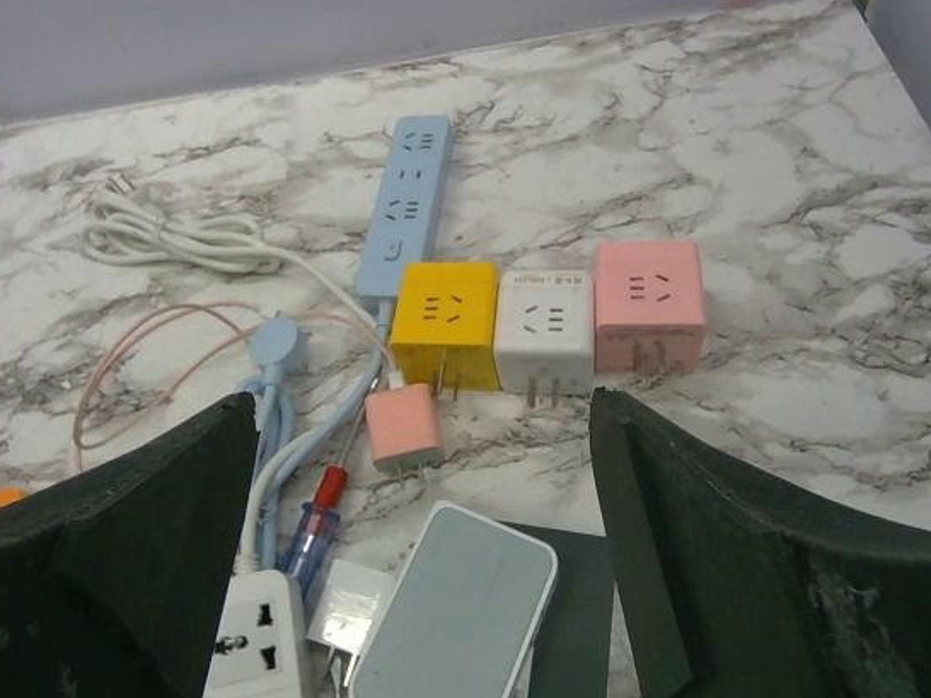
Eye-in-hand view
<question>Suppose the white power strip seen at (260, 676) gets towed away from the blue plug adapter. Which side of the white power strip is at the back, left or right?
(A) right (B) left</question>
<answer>A</answer>
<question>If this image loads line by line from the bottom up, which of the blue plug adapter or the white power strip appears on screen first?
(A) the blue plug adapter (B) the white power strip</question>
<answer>B</answer>
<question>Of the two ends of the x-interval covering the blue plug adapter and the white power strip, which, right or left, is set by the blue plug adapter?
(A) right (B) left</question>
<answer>A</answer>
